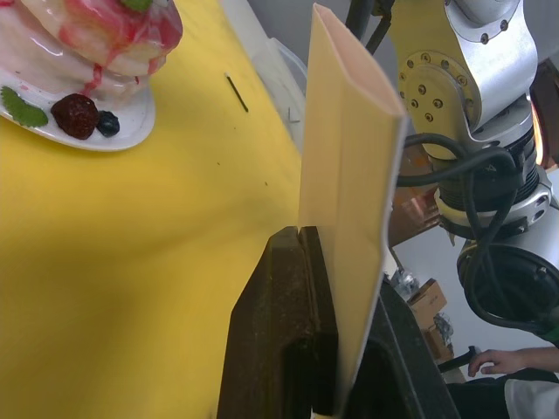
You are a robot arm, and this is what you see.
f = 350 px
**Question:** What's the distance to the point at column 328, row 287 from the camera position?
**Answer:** 6.4 cm

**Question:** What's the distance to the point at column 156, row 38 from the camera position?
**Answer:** 16.6 cm

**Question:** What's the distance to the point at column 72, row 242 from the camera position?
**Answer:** 14.8 cm

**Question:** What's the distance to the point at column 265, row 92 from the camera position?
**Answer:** 48.3 cm

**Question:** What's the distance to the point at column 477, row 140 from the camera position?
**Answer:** 21.8 cm

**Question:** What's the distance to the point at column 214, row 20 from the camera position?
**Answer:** 45.8 cm

